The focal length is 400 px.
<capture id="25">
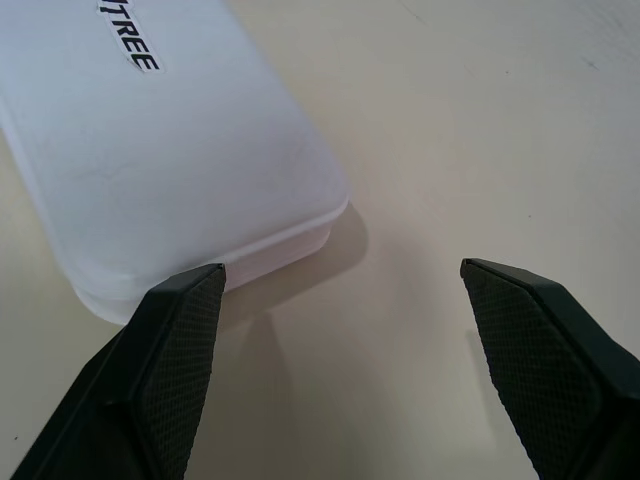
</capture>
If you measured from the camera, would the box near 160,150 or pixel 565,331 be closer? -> pixel 565,331
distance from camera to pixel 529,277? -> about 3.1 inches
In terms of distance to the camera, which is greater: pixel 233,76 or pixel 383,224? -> pixel 383,224
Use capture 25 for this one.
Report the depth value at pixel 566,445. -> about 2.4 inches
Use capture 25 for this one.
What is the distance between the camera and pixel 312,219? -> about 4.2 inches
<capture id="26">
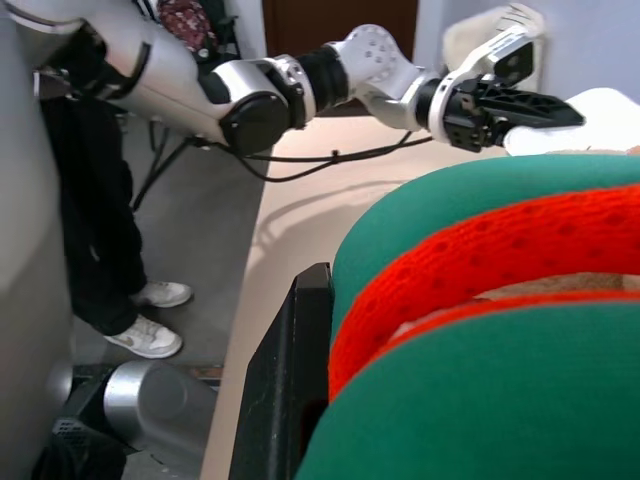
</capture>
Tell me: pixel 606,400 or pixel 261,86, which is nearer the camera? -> pixel 606,400
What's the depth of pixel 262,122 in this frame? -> about 12.2 inches
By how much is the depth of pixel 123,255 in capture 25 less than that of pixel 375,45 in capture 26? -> 10.0 inches
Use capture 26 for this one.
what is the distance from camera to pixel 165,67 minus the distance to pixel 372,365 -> about 8.4 inches
